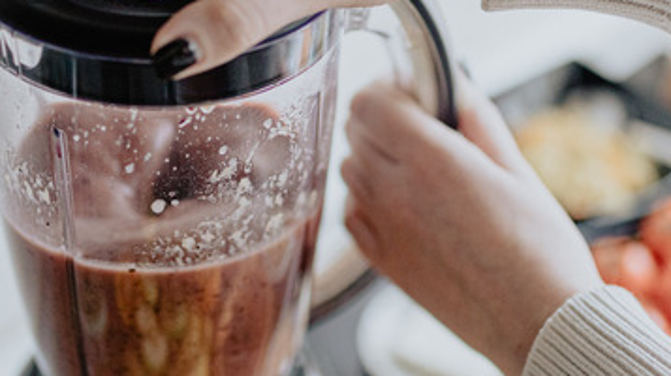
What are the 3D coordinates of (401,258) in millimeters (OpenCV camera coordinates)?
(40, 43, 690)

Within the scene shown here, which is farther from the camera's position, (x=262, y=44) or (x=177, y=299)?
(x=177, y=299)

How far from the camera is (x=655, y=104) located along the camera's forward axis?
125cm

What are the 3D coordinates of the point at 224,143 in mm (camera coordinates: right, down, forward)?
(-54, -21, 551)

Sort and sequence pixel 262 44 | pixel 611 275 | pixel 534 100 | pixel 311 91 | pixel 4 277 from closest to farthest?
pixel 262 44, pixel 311 91, pixel 4 277, pixel 611 275, pixel 534 100

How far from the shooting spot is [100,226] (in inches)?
21.9

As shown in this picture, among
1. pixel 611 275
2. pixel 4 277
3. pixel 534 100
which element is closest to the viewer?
pixel 4 277

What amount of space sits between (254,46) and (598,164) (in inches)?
28.8

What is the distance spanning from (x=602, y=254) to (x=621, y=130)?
0.19m

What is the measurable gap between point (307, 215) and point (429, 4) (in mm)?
130

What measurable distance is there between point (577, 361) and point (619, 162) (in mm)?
613

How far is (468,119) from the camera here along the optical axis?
69cm

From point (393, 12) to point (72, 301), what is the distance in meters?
0.22

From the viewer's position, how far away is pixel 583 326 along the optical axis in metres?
0.59

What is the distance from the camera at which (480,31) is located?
120 cm

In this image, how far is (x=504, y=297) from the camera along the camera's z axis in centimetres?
63

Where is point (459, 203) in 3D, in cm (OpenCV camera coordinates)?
(7, 1, 65)

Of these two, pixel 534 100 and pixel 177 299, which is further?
pixel 534 100

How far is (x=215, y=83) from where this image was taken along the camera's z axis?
481 mm

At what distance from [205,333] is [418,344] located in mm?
389

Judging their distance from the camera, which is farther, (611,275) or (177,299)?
(611,275)

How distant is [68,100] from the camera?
529 mm

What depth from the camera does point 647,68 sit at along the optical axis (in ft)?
4.34
